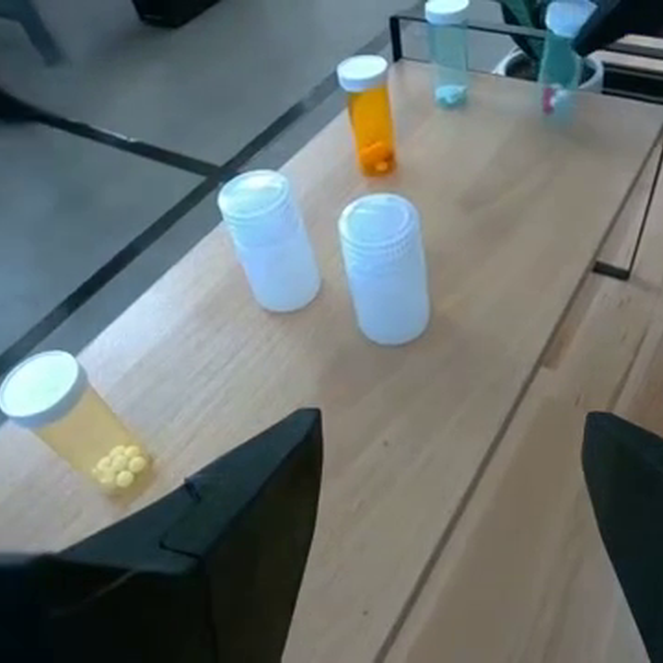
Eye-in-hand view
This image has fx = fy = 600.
Suppose you tipped the photo onto its side so its top edge faced right. Which of the yellow-pill bottle located at (360, 70) or the white cap located at (45, 385) would sit nearer the right edge? Answer: The yellow-pill bottle.
Tracing a straight line with your finger from the yellow-pill bottle located at (360, 70) toward the white cap located at (45, 385), do you move right or left? Answer: Left.
If a robot sorting these two by position mixed up its rule and ordered them right-to-left instead of left-to-right, which comes first, the yellow-pill bottle located at (360, 70) or the white cap located at (45, 385)? Answer: The yellow-pill bottle.
